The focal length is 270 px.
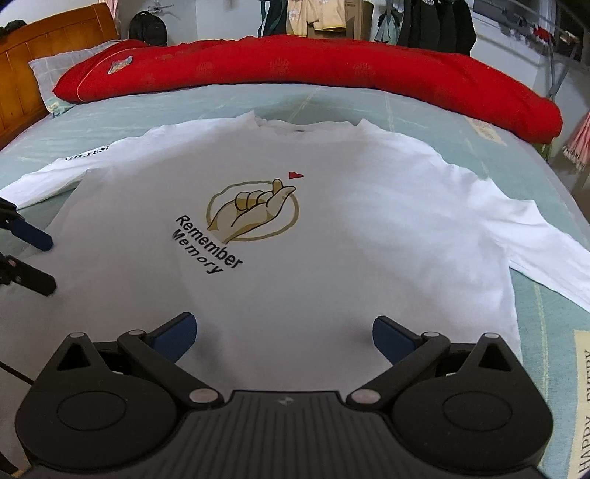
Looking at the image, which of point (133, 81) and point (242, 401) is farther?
point (133, 81)

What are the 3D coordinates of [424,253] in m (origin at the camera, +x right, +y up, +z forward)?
(0.106, 0.000, 0.194)

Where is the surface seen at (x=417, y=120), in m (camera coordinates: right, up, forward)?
(0.242, 0.247, 0.423)

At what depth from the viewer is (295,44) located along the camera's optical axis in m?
0.545

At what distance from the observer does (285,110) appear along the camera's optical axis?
422 mm

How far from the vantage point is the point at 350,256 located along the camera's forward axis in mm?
191

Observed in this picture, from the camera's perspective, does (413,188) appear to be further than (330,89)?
No

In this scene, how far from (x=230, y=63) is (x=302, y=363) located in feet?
2.261

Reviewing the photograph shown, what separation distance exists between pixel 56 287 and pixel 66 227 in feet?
0.271

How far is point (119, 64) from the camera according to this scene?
656mm

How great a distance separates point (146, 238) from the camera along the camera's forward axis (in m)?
0.203

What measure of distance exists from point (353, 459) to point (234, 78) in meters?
0.727

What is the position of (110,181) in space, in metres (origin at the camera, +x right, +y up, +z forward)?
(-0.208, 0.085, 0.268)

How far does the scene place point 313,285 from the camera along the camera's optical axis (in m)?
0.176

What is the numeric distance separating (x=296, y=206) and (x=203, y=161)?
130 mm

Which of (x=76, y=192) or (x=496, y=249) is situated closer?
(x=496, y=249)

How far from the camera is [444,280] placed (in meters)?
0.176

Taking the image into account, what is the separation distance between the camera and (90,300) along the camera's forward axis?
0.165 meters

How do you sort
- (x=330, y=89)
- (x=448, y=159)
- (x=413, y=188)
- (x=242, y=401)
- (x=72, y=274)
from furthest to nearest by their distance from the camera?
1. (x=330, y=89)
2. (x=448, y=159)
3. (x=413, y=188)
4. (x=72, y=274)
5. (x=242, y=401)

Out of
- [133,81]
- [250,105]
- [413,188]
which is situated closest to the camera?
[413,188]

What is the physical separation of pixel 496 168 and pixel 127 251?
1.633 ft

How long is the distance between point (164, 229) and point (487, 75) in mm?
804

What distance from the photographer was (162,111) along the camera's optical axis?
472 millimetres
